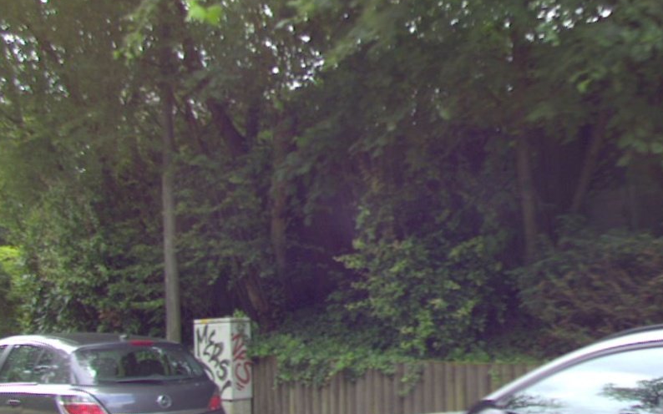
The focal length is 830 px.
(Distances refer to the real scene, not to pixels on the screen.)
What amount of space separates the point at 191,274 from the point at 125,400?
5.72 metres

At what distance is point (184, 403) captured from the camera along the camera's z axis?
727 centimetres

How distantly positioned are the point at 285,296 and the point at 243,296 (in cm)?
165

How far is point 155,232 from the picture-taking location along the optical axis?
12675 mm

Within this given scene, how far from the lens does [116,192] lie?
45.5 feet

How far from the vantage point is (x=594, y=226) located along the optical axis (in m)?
8.64

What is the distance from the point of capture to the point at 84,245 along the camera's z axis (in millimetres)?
12528

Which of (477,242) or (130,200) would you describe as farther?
(130,200)

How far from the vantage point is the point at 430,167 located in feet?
30.2

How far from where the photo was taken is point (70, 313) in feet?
44.8

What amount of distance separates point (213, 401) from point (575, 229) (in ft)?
13.8

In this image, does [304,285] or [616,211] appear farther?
[304,285]

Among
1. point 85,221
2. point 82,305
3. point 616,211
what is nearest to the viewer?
point 616,211

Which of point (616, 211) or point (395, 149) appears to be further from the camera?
point (395, 149)

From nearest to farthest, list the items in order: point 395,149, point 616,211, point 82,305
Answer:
point 616,211 → point 395,149 → point 82,305

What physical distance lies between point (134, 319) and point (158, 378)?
582cm

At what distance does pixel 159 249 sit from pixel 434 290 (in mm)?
4985

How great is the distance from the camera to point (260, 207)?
11.1m

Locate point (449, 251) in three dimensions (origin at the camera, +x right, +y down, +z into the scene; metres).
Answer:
(1.25, 0.46, 8.74)

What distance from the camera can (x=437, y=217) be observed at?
9.08 m

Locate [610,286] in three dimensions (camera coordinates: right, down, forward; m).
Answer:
(2.45, 0.67, 7.11)

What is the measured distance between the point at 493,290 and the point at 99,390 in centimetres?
420

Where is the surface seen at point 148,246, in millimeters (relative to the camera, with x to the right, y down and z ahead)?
(-2564, 558, 12055)
